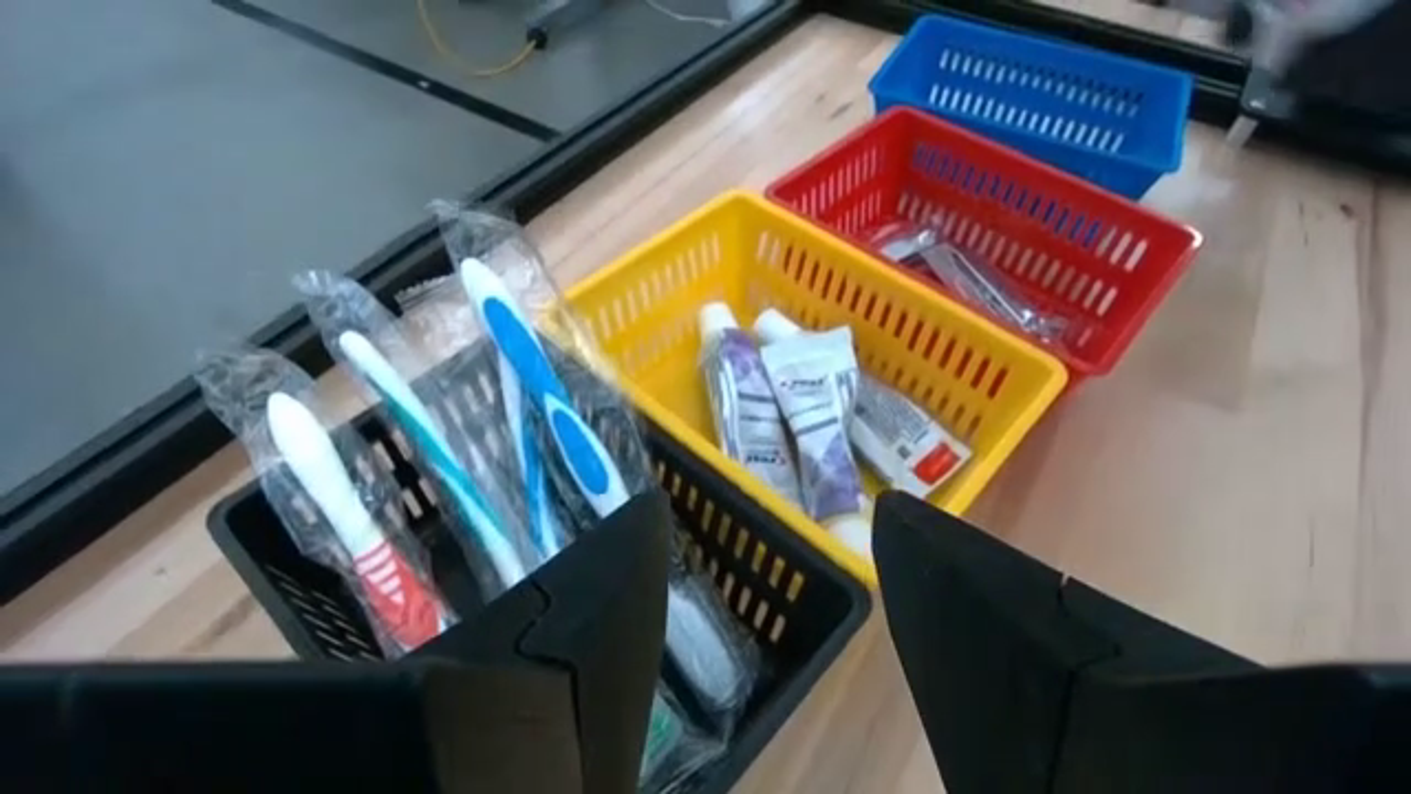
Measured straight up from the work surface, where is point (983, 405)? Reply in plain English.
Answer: Its height is 0.030 metres.
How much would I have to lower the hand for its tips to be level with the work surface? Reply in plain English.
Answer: The drop is 0.134 metres.
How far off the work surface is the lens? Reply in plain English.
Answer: The camera is at 0.230 metres.
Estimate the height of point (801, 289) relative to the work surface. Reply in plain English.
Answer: Its height is 0.031 metres.
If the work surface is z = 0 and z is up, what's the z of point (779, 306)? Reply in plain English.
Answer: Its height is 0.017 metres.
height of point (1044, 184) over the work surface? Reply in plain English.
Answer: It's 0.050 metres up.
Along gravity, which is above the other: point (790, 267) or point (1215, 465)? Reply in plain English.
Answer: It's point (790, 267).
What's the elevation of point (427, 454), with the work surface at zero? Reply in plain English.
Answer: It's 0.056 metres up.
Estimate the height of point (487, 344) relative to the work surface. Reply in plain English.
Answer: It's 0.062 metres up.
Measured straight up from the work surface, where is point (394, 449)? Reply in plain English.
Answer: It's 0.052 metres up.
